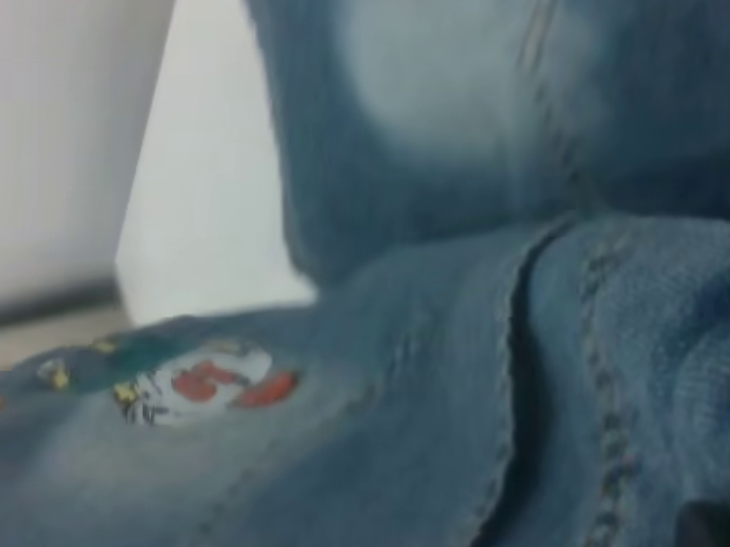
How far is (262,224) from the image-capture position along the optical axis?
662 mm

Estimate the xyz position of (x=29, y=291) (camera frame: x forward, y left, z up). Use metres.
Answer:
(1.074, 0.349, -0.019)

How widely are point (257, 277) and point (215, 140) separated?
0.318ft

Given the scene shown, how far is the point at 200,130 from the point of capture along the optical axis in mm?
714

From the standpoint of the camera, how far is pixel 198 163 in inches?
29.03

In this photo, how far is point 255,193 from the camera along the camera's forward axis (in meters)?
0.656

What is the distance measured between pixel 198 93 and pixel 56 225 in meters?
0.344

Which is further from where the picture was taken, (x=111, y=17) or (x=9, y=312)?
(x=9, y=312)

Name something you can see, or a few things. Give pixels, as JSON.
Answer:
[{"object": "plain leg", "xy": [438, 39]}]

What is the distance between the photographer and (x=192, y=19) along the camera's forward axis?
2.190ft

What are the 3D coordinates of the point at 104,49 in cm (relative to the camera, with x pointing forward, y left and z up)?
(77.1, 19.3, 16.7)

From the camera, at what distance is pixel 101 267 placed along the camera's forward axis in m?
1.097

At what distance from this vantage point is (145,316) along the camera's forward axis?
39.47 inches

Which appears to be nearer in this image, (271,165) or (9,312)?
(271,165)

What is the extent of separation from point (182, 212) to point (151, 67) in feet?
0.385

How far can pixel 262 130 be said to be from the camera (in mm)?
618

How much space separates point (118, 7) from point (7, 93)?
111mm
